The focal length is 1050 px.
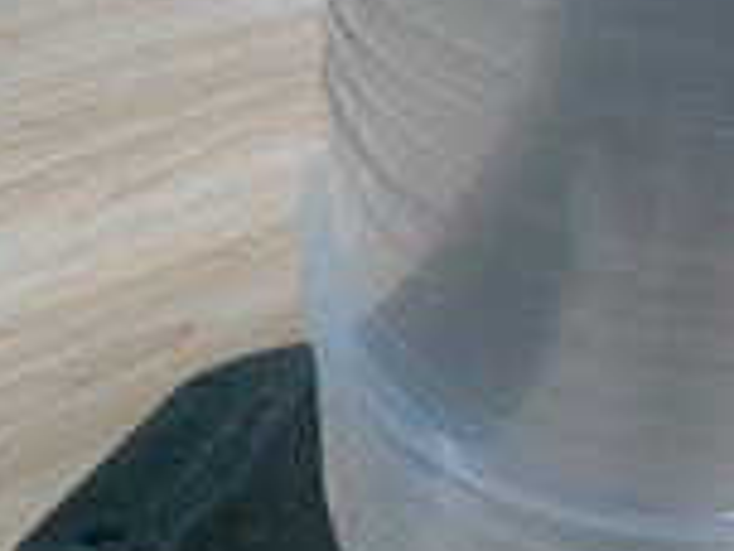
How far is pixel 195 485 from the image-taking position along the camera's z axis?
77mm

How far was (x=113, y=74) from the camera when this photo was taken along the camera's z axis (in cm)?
30.2

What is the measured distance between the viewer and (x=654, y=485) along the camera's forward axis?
0.208 ft

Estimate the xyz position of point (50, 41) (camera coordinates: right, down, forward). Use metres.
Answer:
(-0.084, -0.063, 0.318)

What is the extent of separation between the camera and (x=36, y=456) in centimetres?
20.4

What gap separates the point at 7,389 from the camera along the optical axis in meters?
0.218

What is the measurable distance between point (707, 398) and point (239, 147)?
0.701ft

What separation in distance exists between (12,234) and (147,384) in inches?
2.36

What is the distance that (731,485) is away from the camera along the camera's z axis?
0.243 feet

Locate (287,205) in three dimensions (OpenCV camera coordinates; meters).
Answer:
(-0.017, -0.016, 0.255)

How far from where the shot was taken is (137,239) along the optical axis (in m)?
0.250

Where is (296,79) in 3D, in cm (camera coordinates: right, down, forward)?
(-1.7, -5.2, 29.7)

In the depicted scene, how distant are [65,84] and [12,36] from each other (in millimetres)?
31

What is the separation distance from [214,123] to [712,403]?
22.5 cm

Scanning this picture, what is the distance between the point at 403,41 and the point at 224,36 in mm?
255

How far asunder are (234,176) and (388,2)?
19.9 cm

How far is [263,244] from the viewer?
0.246 meters

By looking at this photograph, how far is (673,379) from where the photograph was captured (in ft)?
0.233
